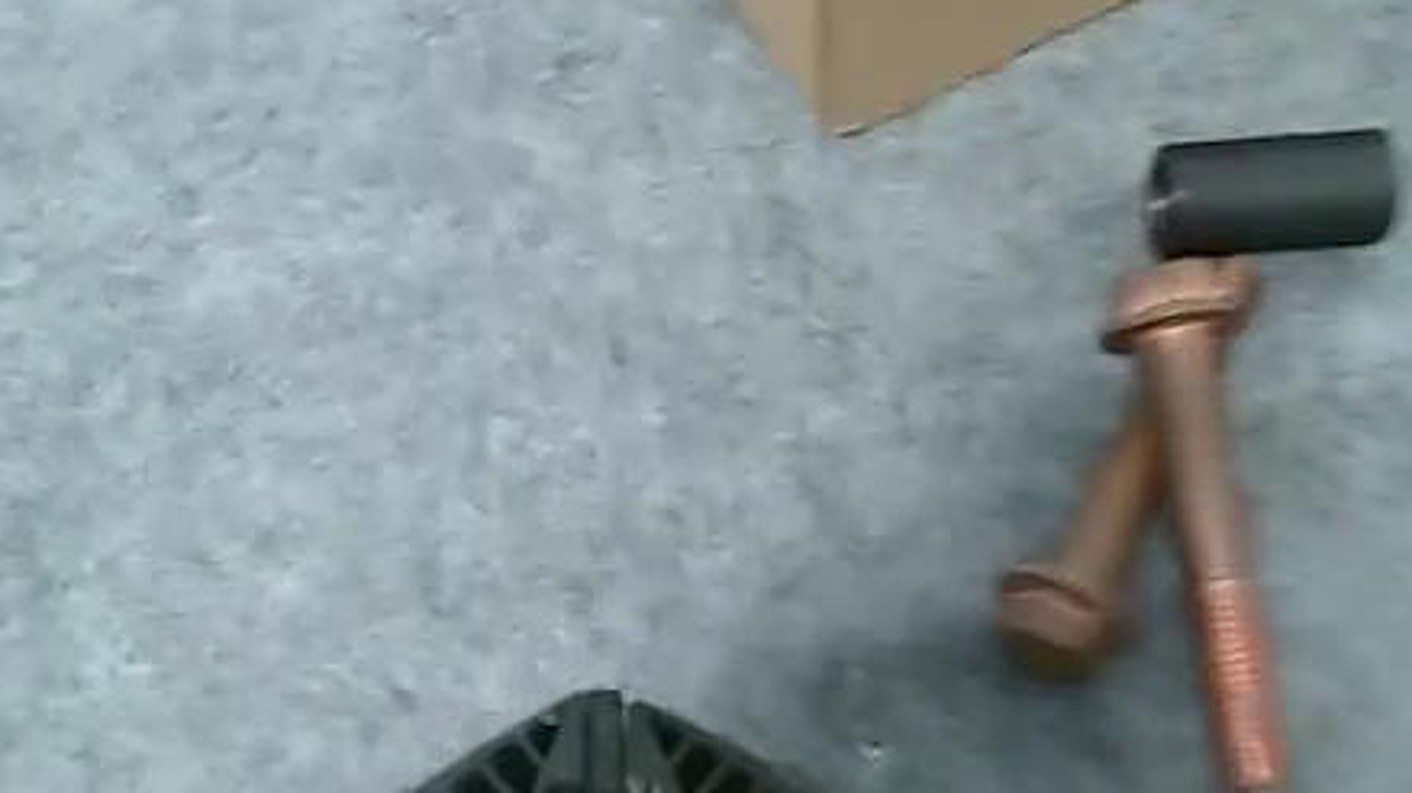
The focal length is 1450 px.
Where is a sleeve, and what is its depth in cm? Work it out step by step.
Location: (1268, 191)
Opposite edges: (1266, 138), (1275, 254)
Span in pixels = √((1275 - 1266)² + (254 - 138)²) = 116 px
True span ≈ 1.8 cm
Distance from the camera = focal length · true span / span in pixels = 1450 · 1.8 / 116 = 22.5 cm
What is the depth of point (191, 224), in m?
0.254
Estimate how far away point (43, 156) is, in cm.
26.2
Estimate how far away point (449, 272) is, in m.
0.247
